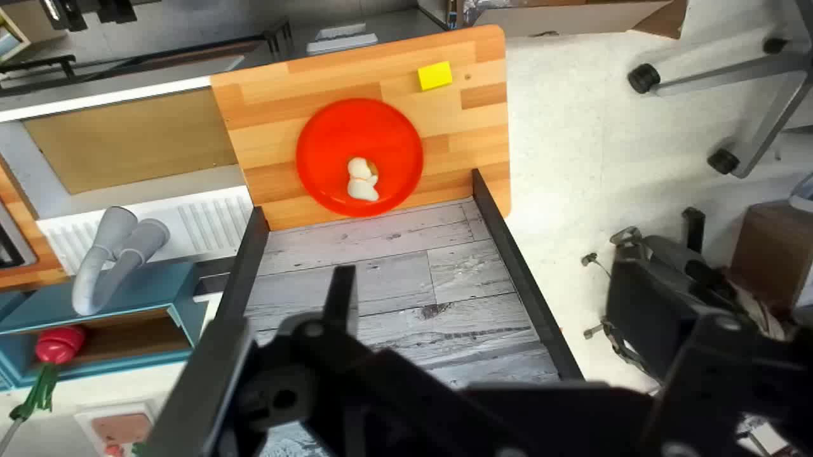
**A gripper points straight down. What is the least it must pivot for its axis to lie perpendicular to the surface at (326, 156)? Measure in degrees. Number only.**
2

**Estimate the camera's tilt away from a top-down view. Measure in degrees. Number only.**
30

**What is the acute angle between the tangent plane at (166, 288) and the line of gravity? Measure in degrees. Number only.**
2

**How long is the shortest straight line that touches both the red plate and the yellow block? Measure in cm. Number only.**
4.5

